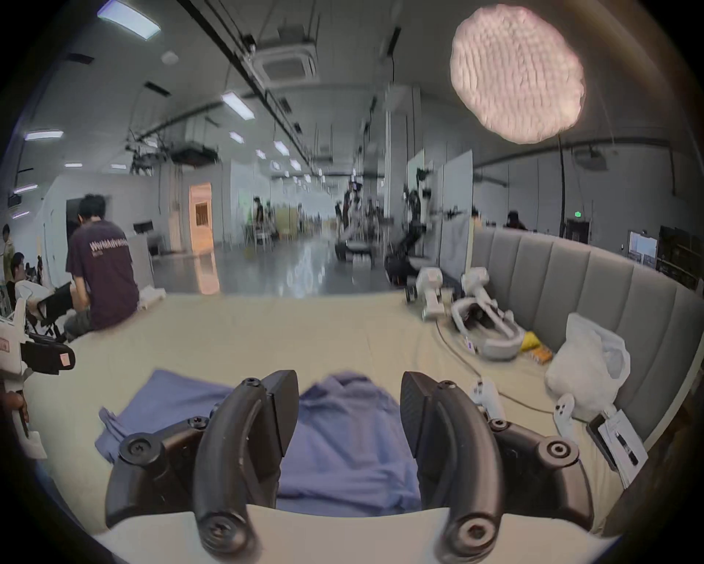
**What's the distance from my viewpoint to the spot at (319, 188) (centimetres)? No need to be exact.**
674 cm

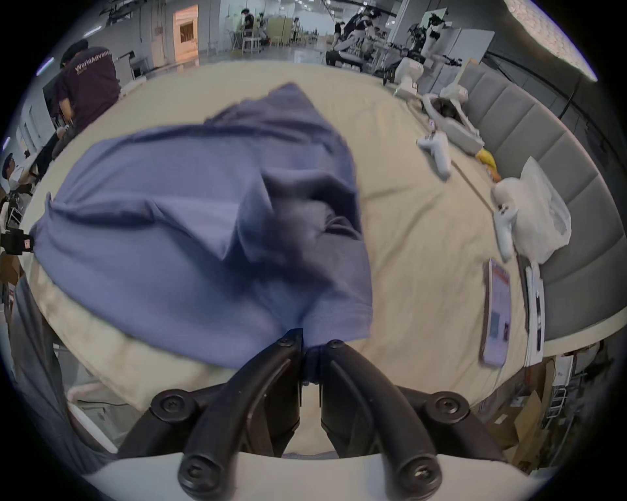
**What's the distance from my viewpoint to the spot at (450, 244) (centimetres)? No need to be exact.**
21 cm

